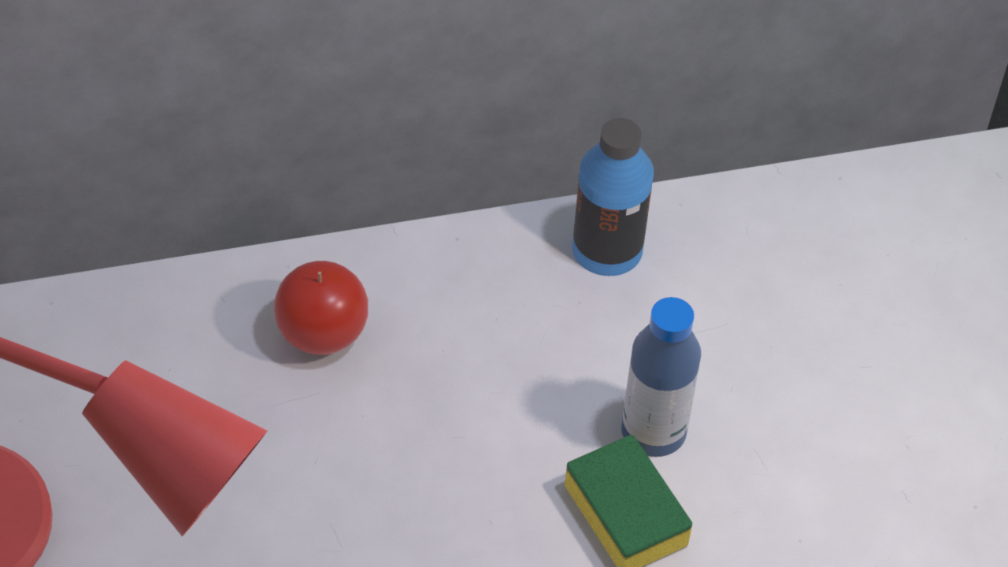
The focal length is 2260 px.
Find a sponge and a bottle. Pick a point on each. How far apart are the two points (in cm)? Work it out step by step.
Sponge: at (628, 503), depth ≈ 160.7 cm
Bottle: at (613, 201), depth ≈ 169.4 cm
Difference in the image plane ≈ 21.8 cm
Depth difference = 169.4 - 160.7 = 8.7 cm
Straight-line distance = sqrt(difference in the image plane^2 + depth difference^2) = sqrt(21.8^2 + 8.7^2) = 23.5 cm
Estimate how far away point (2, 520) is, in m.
1.59
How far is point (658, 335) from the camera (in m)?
1.57
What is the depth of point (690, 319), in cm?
156.6
